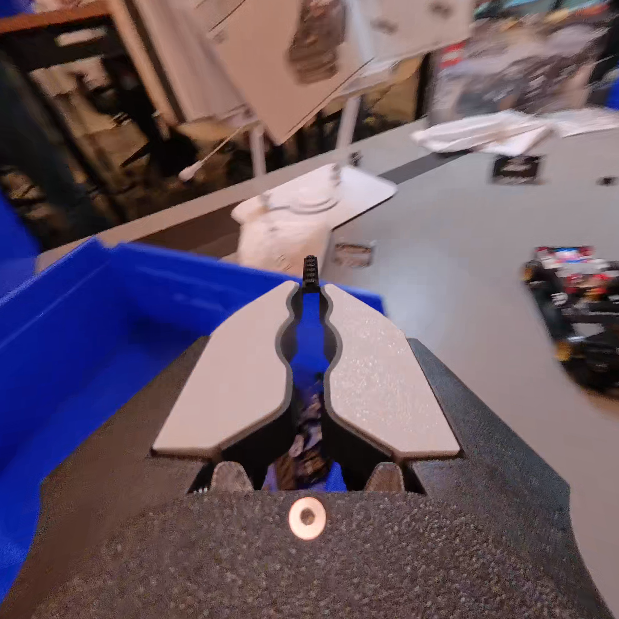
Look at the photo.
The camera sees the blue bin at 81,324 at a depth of 29.2 cm.
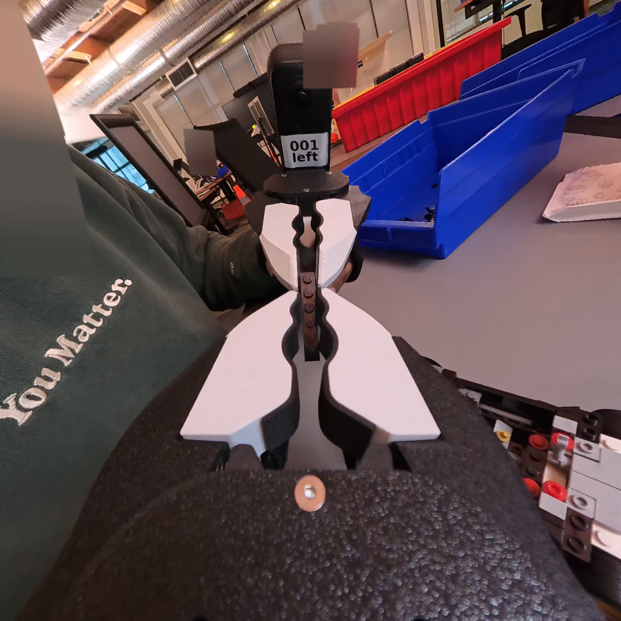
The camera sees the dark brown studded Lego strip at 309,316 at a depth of 13.4 cm.
